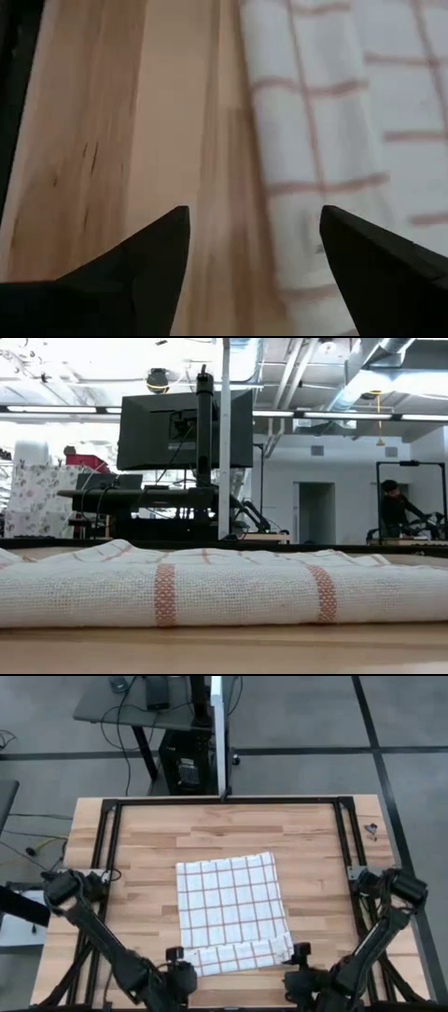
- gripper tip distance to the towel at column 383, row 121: 5.1 inches
